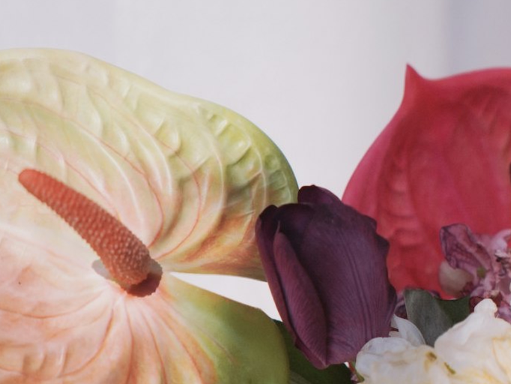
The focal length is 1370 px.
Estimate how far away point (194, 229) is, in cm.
48.4
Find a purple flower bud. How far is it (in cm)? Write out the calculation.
Position in the image: (327, 275)
Edge pixels: (299, 193), (354, 355)
Span in the image = √((354 - 299)² + (355 - 193)²) = 171 px
Actual span ≈ 5.6 cm
Depth = focal length × actual span / span in the image = 1370 × 5.6 / 171 = 44.9 cm
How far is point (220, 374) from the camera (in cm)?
44.9
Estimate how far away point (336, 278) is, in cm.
44.8
